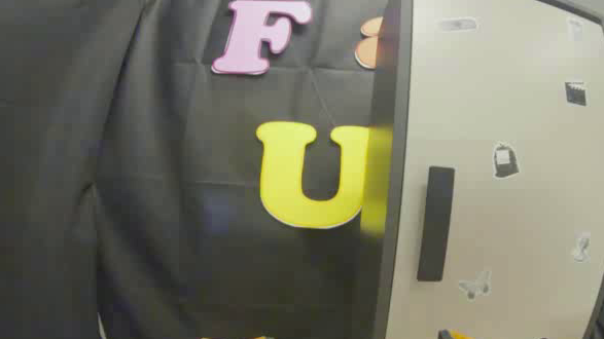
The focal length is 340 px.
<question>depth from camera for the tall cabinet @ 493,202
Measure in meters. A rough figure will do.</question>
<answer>approximately 0.38 m</answer>
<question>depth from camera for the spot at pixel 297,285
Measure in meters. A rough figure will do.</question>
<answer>approximately 0.93 m</answer>
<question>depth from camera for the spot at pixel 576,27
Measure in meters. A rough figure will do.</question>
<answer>approximately 0.38 m</answer>
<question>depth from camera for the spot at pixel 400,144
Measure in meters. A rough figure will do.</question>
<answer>approximately 0.40 m</answer>
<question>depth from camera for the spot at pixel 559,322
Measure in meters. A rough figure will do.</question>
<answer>approximately 0.36 m</answer>
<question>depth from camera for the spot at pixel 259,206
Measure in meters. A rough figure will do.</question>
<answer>approximately 0.97 m</answer>
